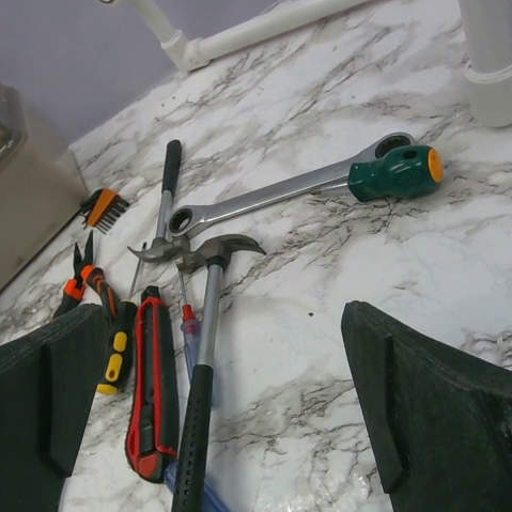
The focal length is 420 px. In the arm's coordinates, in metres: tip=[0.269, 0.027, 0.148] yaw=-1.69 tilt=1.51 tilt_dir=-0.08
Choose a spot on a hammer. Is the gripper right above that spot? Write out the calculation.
Hammer: at (201, 362)
Spot straight below the gripper: (357, 408)
Error right in the picture ≈ -0.097 m
Error up in the picture ≈ 0.041 m
Picture right, in the arm's axes = (cos(yaw), sin(yaw)) = (cos(-1.69), sin(-1.69)) = (-0.119, -0.993)
Picture up, in the arm's axes = (-sin(yaw), cos(yaw)) = (0.993, -0.119)
Move = error right × picture right + error up × picture up = -0.097 × (-0.119, -0.993) + 0.041 × (0.993, -0.119) = (0.052, 0.091) m
New position = tip + move = (0.269, 0.027) + (0.052, 0.091) = (0.321, 0.118) m
Distance to move = √(0.052² + 0.091²) = 0.105 m
Lined up (within 0.02 m)? 0.105 ≥ 0.02, so no
